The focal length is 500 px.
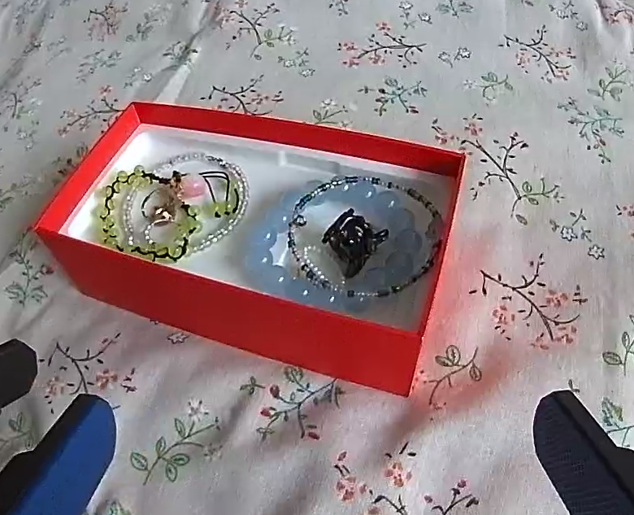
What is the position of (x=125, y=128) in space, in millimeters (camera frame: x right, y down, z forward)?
(-104, -70, 252)

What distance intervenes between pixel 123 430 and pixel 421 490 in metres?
0.131

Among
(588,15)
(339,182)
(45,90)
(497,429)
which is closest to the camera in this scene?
(497,429)

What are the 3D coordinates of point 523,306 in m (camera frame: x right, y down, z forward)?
(0.098, 0.023, 0.222)

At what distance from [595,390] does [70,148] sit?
0.346m

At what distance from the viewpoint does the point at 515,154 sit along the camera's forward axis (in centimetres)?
27.1

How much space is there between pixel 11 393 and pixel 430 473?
154 millimetres

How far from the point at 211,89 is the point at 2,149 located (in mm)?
177

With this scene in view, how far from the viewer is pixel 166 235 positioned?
0.224 meters

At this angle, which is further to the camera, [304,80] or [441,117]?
[304,80]

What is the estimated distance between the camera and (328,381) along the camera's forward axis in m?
0.212

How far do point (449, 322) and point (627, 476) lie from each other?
163 millimetres

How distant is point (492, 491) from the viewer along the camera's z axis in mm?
173

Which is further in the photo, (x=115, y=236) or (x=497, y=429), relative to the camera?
(x=115, y=236)

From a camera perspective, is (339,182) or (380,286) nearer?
(380,286)

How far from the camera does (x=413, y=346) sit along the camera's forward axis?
0.168 metres

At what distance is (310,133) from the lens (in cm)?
23.1

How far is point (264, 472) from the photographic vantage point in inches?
7.49

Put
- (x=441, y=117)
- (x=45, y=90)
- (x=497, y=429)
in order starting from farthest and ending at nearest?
(x=45, y=90) → (x=441, y=117) → (x=497, y=429)

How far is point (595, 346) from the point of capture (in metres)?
0.201

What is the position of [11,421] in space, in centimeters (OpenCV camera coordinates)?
(-15.4, 8.3, 21.0)

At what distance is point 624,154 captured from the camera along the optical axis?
0.263 metres

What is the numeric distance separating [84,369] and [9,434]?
5.6cm
